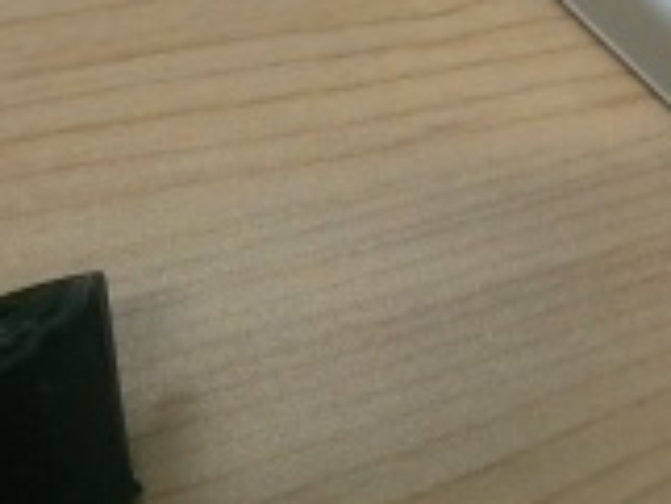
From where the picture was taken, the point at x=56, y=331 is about 8 cm away.
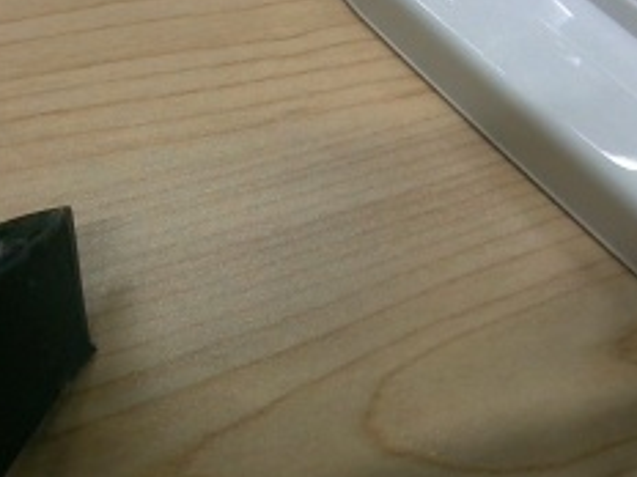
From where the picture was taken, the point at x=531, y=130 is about 11 cm away.
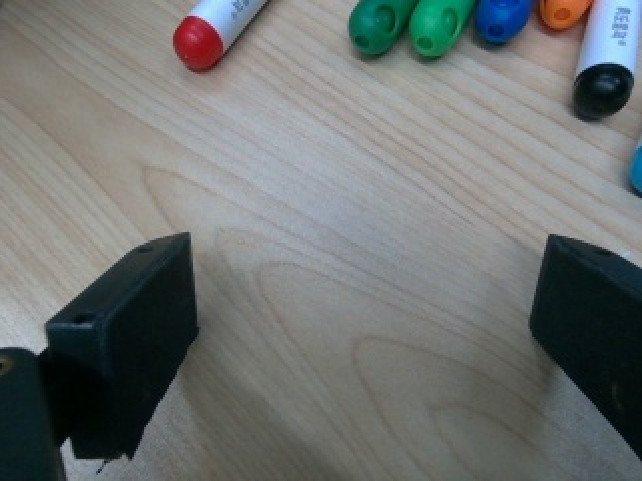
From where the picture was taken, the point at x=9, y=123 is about 13 cm away.
